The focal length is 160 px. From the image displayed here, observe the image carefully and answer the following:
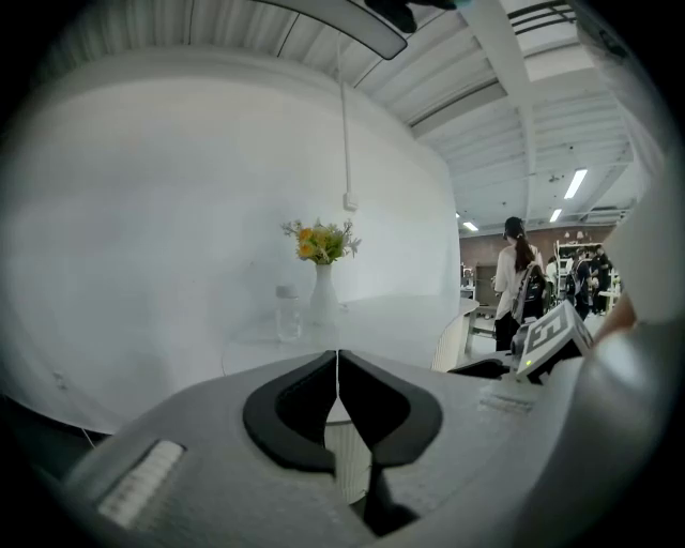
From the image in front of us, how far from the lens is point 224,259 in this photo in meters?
0.57

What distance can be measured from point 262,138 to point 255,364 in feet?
3.14

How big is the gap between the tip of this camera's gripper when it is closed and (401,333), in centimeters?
39.7

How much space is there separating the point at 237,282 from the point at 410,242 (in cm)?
124.6

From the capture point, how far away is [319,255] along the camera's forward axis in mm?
500

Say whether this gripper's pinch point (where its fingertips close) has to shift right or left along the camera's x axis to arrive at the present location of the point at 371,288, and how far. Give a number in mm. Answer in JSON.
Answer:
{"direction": "right", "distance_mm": 189}

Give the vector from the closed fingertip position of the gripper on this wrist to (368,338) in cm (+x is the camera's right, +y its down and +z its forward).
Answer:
(6.8, 12.9, 31.4)

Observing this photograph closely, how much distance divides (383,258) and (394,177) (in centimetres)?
72.0

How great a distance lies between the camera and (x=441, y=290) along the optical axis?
5.360 ft

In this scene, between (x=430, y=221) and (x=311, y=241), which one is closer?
(x=311, y=241)

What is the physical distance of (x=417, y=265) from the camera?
133.3 cm

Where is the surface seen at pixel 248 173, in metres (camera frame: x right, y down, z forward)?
(-0.419, -0.451, 0.608)

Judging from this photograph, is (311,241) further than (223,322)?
No

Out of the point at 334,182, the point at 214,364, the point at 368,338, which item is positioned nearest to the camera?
the point at 368,338

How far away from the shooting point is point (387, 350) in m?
0.35

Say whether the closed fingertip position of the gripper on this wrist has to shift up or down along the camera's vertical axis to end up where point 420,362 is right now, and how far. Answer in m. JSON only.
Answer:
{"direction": "down", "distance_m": 0.130}

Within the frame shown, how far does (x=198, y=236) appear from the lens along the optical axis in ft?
1.68

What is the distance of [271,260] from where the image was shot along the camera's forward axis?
26.97 inches

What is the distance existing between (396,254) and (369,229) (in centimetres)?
30.6

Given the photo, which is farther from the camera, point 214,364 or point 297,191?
point 297,191

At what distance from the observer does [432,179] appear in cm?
164.2

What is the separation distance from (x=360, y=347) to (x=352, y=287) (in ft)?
1.85

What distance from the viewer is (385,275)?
42.84 inches

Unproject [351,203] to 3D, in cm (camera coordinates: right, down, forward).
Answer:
(6.1, -40.0, 88.9)

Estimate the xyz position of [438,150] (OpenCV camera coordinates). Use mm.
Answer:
(1415, -1786, 1802)

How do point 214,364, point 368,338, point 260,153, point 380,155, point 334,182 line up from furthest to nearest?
point 380,155, point 334,182, point 260,153, point 214,364, point 368,338

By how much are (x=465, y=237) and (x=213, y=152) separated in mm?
7655
